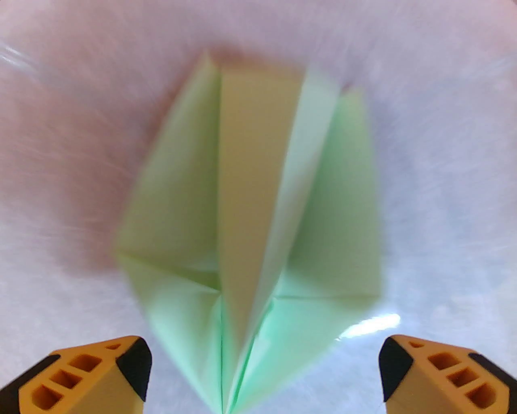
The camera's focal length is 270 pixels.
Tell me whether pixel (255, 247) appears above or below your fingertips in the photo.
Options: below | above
above
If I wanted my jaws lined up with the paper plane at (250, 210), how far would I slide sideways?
right by 0.005 m
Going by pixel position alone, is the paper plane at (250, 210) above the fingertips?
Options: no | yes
yes
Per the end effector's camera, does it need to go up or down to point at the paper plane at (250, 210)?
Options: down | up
up
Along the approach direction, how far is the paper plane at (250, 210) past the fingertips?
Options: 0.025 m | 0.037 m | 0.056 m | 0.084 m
0.056 m
